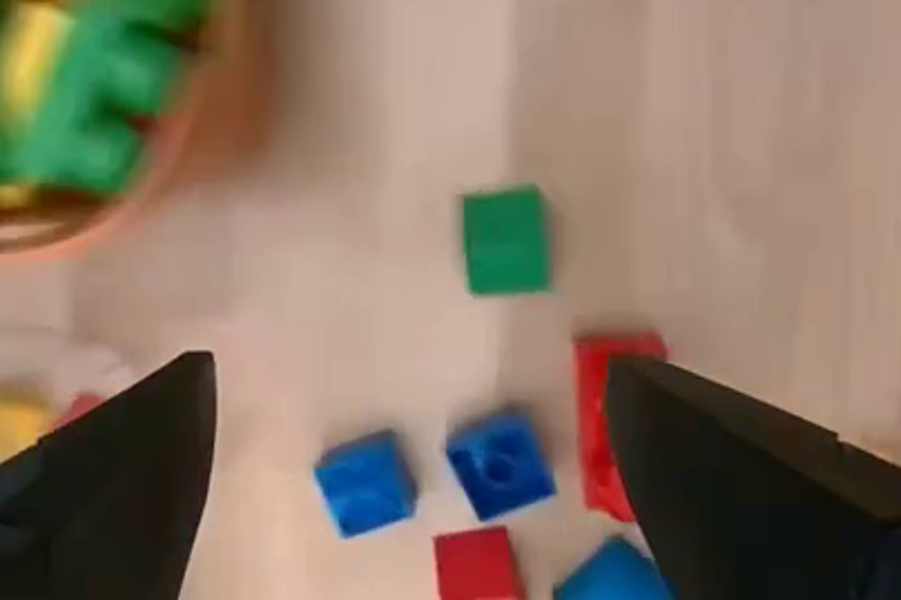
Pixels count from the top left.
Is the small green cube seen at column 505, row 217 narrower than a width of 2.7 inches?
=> Yes
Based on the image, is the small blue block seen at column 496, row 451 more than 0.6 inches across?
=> Yes
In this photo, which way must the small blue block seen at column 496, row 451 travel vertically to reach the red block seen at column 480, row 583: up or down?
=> Down
